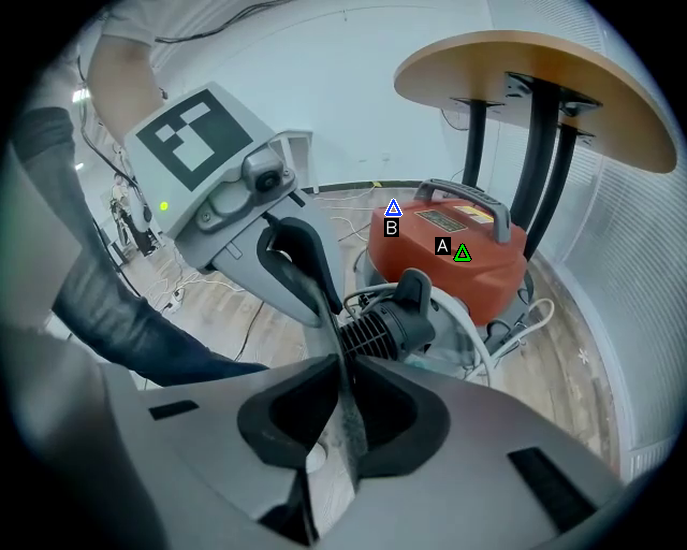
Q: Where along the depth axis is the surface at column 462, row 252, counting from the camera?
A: Maybe 13.2 cm.
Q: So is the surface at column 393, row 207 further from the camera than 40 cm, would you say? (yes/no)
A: No.
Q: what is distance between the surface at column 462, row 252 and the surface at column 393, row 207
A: That's roughly 11.2 cm.
